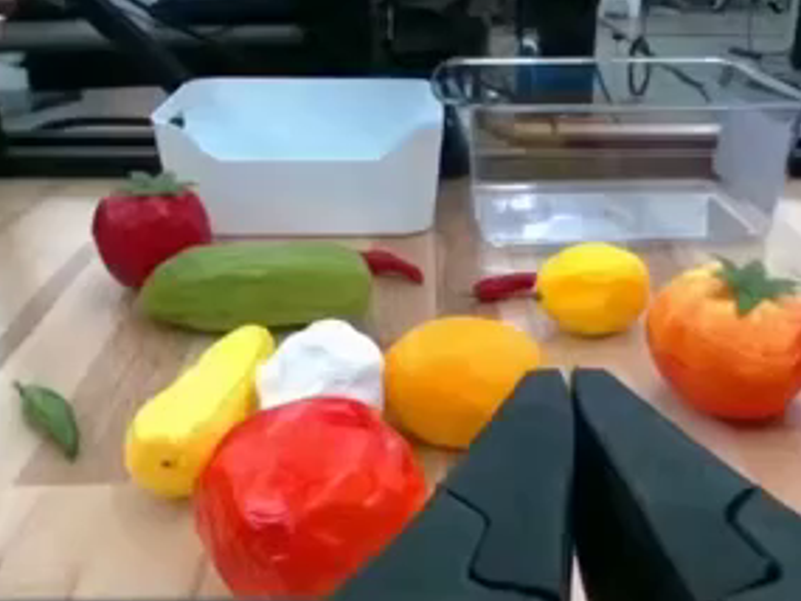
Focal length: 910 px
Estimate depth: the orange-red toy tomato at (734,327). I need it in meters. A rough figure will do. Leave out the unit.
0.40
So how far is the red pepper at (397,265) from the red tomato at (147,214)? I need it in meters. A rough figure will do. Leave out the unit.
0.15
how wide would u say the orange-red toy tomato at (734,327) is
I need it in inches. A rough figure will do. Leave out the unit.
3
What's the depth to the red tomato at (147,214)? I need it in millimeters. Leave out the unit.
508
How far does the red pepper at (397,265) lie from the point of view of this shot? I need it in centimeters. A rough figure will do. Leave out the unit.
57
